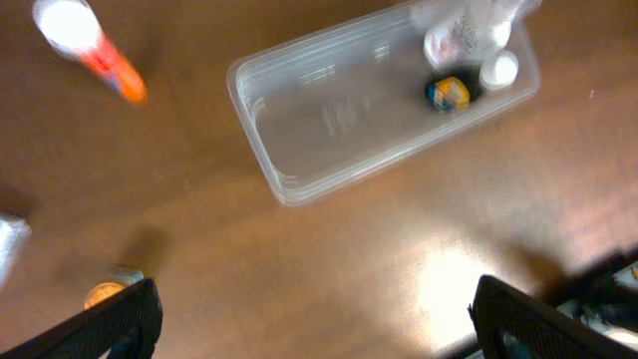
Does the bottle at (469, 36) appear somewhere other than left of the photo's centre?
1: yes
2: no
1: yes

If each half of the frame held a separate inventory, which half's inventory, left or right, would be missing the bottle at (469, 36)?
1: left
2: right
1: left

